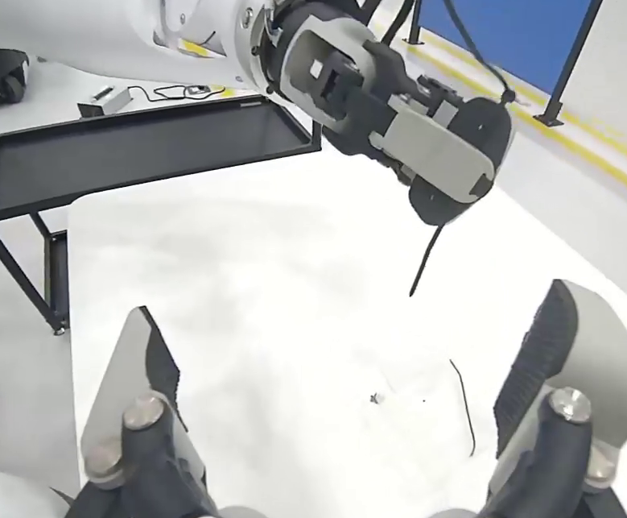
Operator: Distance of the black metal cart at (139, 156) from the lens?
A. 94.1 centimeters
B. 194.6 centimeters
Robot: A.
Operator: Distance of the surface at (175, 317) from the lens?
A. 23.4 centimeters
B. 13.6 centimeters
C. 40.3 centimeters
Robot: C.
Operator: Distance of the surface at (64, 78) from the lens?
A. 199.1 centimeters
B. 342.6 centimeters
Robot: A.
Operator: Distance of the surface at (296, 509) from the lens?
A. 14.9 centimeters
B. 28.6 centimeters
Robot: B.
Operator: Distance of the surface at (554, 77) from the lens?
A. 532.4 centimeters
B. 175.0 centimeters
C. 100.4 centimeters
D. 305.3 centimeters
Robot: B.
